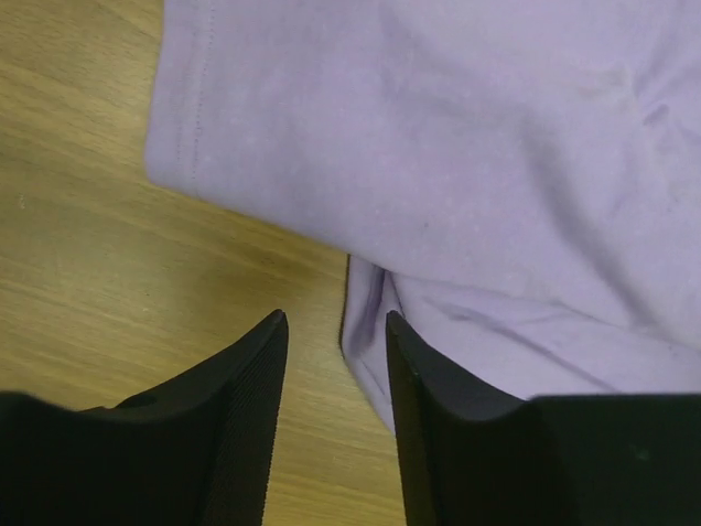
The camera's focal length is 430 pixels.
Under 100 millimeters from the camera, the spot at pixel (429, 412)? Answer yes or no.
Yes.

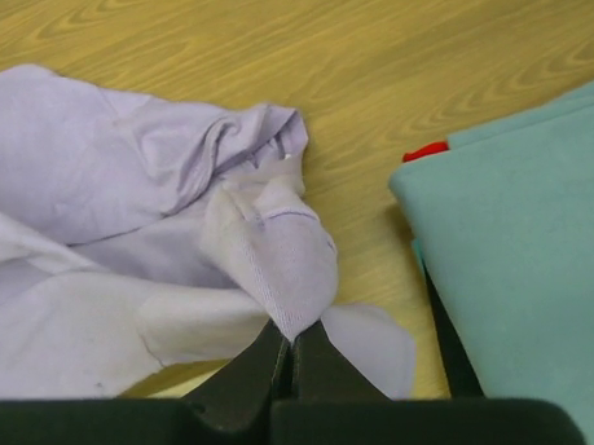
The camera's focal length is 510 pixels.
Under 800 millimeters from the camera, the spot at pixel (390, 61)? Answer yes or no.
Yes.

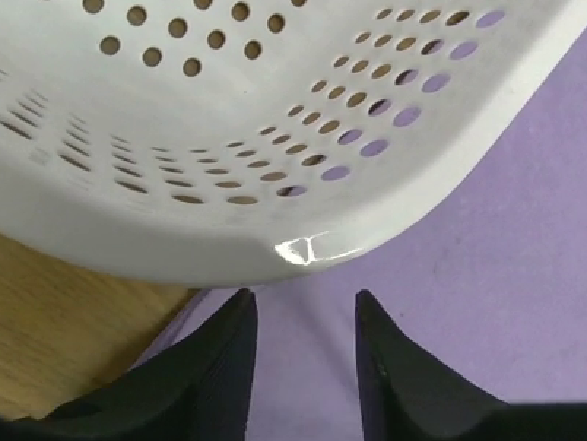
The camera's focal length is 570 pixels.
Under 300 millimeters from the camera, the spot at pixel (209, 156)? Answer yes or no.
Yes.

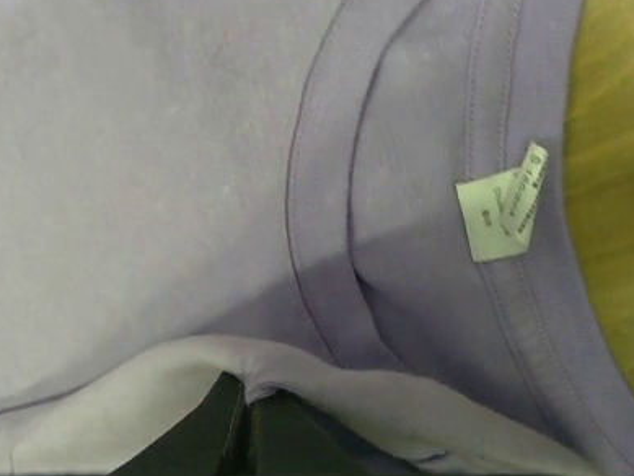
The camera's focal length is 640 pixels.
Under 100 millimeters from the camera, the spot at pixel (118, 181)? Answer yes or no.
No.

